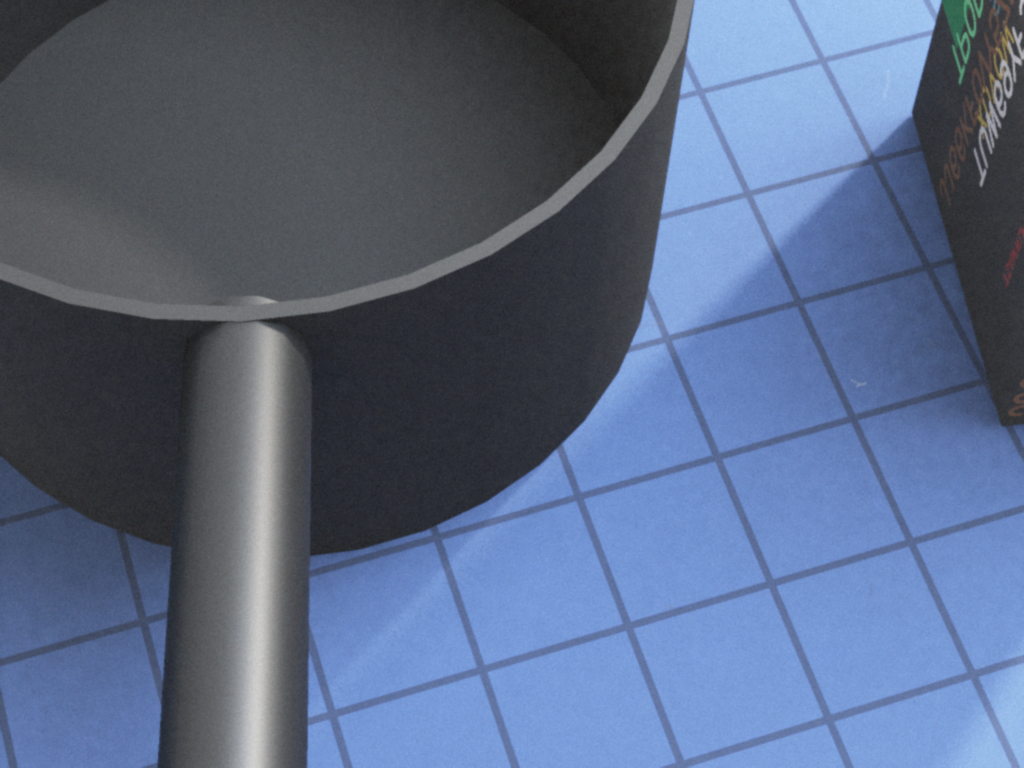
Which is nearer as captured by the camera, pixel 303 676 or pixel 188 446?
pixel 303 676

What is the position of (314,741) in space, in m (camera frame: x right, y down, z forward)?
(-0.039, 0.070, 0.420)

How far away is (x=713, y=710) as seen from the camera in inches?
16.66

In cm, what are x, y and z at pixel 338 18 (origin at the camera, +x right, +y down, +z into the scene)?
(-4.1, -8.7, 50.9)

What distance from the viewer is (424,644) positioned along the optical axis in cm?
43.0

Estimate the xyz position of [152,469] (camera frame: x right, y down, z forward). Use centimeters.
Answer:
(-6.9, 1.6, 41.0)

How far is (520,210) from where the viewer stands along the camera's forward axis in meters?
0.480

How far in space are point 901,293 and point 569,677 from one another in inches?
4.68

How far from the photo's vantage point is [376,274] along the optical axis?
471 mm

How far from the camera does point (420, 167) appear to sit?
0.486 m

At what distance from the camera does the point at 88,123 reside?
492mm

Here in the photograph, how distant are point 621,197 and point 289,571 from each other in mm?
105

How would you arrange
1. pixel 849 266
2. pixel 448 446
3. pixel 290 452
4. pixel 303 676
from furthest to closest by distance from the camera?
pixel 849 266 → pixel 448 446 → pixel 290 452 → pixel 303 676

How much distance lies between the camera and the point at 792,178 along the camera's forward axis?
1.609ft

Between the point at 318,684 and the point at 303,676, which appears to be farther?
the point at 318,684

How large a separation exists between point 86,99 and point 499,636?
165mm

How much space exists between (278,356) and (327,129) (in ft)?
0.484

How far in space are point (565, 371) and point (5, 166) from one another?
14.7cm

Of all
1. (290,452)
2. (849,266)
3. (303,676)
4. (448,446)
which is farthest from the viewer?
(849,266)

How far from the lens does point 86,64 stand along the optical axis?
501 mm

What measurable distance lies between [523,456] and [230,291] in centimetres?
7.8

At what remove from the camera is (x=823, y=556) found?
1.446 feet
